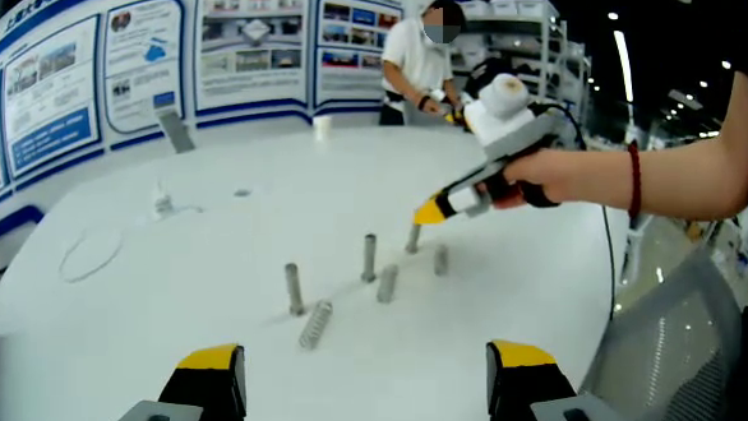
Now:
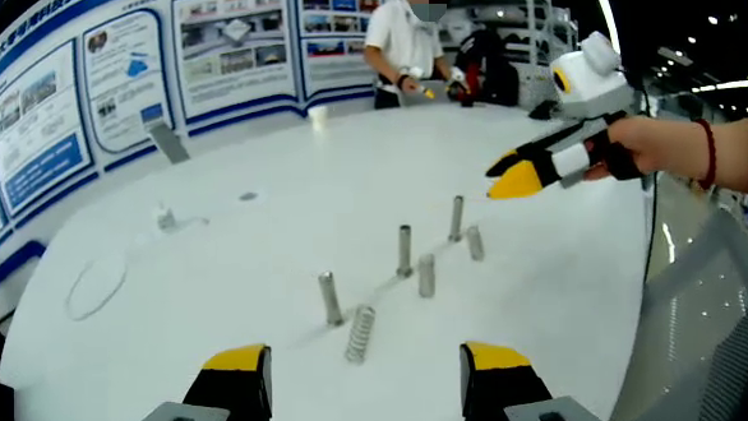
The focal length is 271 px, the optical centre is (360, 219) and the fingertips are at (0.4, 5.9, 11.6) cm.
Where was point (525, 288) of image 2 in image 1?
[482, 304]
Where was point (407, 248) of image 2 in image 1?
[372, 255]
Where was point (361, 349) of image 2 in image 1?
[315, 337]
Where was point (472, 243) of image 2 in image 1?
[437, 258]
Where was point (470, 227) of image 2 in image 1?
[437, 244]
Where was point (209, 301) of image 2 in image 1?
[191, 281]
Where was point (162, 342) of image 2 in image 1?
[144, 311]
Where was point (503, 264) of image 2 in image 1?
[464, 280]
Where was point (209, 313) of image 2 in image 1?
[189, 291]
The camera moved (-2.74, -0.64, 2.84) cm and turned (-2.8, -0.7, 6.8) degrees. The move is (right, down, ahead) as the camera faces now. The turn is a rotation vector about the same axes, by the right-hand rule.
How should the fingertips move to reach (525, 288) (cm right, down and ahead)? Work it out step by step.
Same point in image 1: (482, 304)
Lens distortion: too large to triangulate
Depth ≈ 24.1 cm
Right of the camera ≈ 17.3 cm
Down from the camera ≈ 7.3 cm
Offset = (right, down, depth) − fingertips = (17.3, 7.3, 24.1) − (0.4, 5.9, 11.6) = (16.9, 1.4, 12.5) cm
Between the fingers? no
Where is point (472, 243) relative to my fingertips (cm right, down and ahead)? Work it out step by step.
Same point in image 1: (437, 258)
Lens distortion: too large to triangulate
Depth ≈ 30.5 cm
Right of the camera ≈ 13.5 cm
Down from the camera ≈ 2.8 cm
Offset = (right, down, depth) − fingertips = (13.5, 2.8, 30.5) − (0.4, 5.9, 11.6) = (13.1, -3.1, 18.9) cm
Between the fingers? no
